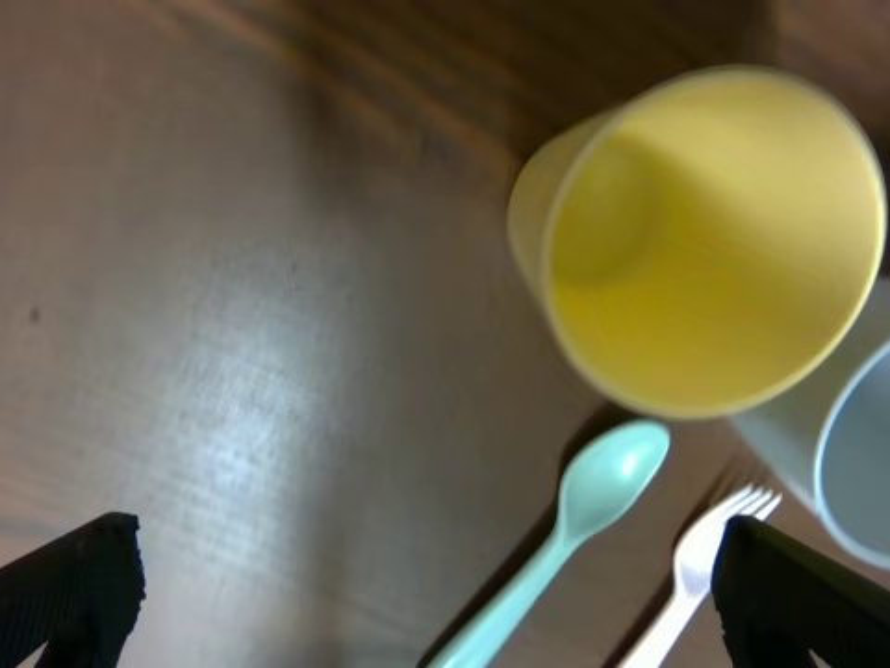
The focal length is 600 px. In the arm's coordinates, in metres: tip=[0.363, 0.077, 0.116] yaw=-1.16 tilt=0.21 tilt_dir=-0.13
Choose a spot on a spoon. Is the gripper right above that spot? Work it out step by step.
Spoon: at (610, 472)
Where the gripper would land: (378, 334)
Gap right in the picture: about 0.090 m
Gap up in the picture: about -0.054 m
Picture right, in the arm's axes = (cos(yaw), sin(yaw)) = (cos(-1.16), sin(-1.16)) = (0.399, -0.917)
Picture up, in the arm's axes = (-sin(yaw), cos(yaw)) = (0.917, 0.399)
Move = gap right * picture right + gap up * picture up = 0.090 * (0.399, -0.917) + (-0.054) * (0.917, 0.399) = (-0.014, -0.104) m
Target = tip + move = (0.363, 0.077) + (-0.014, -0.104) = (0.349, -0.027) m
Distance to move = sqrt((-0.014)^2 + (-0.104)^2) = 0.105 m
Lined up (within 0.02 m)? 0.105 >= 0.02, so no
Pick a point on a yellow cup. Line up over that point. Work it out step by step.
Yellow cup: at (698, 214)
Where the gripper would land: (378, 334)
Gap right in the picture: about 0.099 m
Gap up in the picture: about 0.045 m
Picture right, in the arm's axes = (cos(yaw), sin(yaw)) = (cos(-1.16), sin(-1.16)) = (0.399, -0.917)
Picture up, in the arm's axes = (-sin(yaw), cos(yaw)) = (0.917, 0.399)
Move = gap right * picture right + gap up * picture up = 0.099 * (0.399, -0.917) + 0.045 * (0.917, 0.399) = (0.081, -0.073) m
Target = tip + move = (0.363, 0.077) + (0.081, -0.073) = (0.444, 0.004) m
Distance to move = sqrt(0.081^2 + (-0.073)^2) = 0.109 m
Lined up before moving (within 0.02 m)? 0.109 >= 0.02, so no
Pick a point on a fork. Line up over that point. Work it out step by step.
Fork: at (755, 501)
Where the gripper would land: (378, 334)
Gap right in the picture: about 0.159 m
Gap up in the picture: about -0.076 m
Picture right, in the arm's axes = (cos(yaw), sin(yaw)) = (cos(-1.16), sin(-1.16)) = (0.399, -0.917)
Picture up, in the arm's axes = (-sin(yaw), cos(yaw)) = (0.917, 0.399)
Move = gap right * picture right + gap up * picture up = 0.159 * (0.399, -0.917) + (-0.076) * (0.917, 0.399) = (-0.006, -0.176) m
Target = tip + move = (0.363, 0.077) + (-0.006, -0.176) = (0.357, -0.099) m
Distance to move = sqrt((-0.006)^2 + (-0.176)^2) = 0.176 m
Lined up before moving (within 0.02 m)? 0.176 >= 0.02, so no
